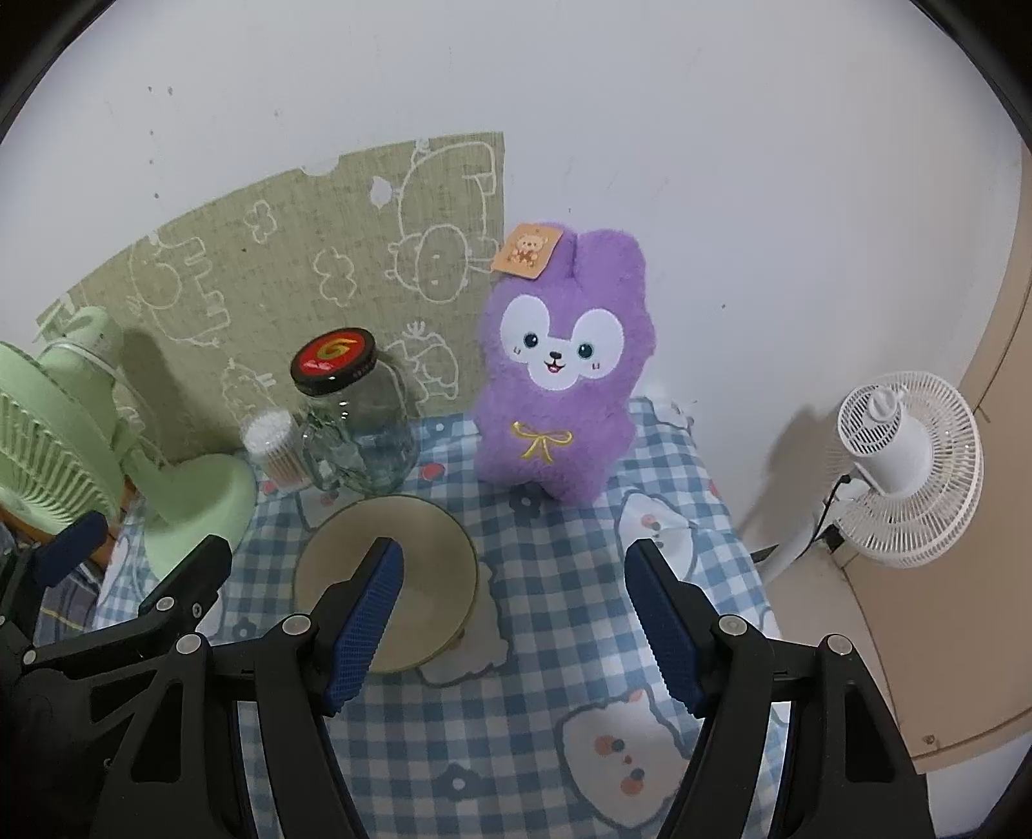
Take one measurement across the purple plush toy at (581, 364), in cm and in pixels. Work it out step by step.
True size ≈ 12.5 cm
Edges: (480, 341), (638, 378)
Size in the image = √((638 − 480)² + (378 − 341)²) = 162 px
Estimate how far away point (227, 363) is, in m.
0.323
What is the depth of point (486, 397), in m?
0.316
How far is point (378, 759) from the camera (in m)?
0.197
